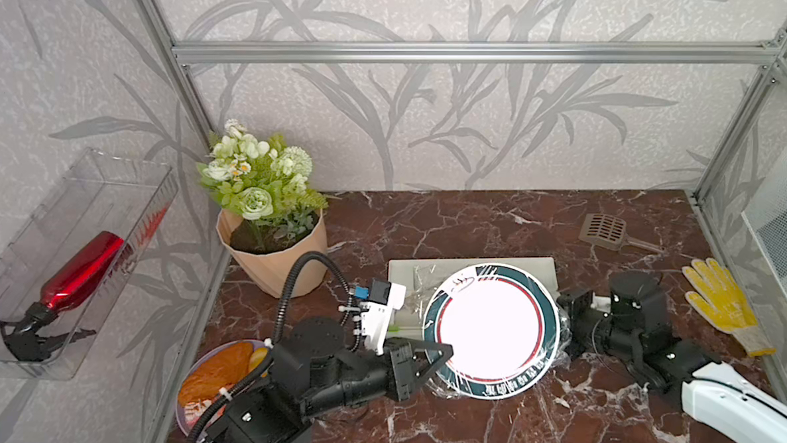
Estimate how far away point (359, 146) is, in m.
1.170
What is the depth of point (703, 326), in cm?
99.9
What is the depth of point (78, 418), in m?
0.751
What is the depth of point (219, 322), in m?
1.002
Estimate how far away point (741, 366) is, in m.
0.942
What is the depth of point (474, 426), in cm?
87.0
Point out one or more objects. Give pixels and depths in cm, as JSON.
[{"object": "beige flower pot", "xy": [260, 249], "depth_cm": 97.0}, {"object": "purple plate of toy food", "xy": [205, 383], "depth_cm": 87.0}, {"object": "red spray bottle", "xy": [89, 266], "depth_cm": 65.3}, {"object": "yellow work glove", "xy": [721, 303], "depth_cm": 101.9}, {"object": "white green artificial flowers", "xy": [252, 178], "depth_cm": 85.4}, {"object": "brown slotted spatula", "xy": [604, 230], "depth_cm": 113.2}]
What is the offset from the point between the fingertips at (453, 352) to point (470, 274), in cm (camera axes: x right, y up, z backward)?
2.3, 10.4, 0.7
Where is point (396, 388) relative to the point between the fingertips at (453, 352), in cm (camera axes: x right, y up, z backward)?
-6.6, -2.2, 8.5
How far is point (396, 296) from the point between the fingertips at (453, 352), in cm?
11.2
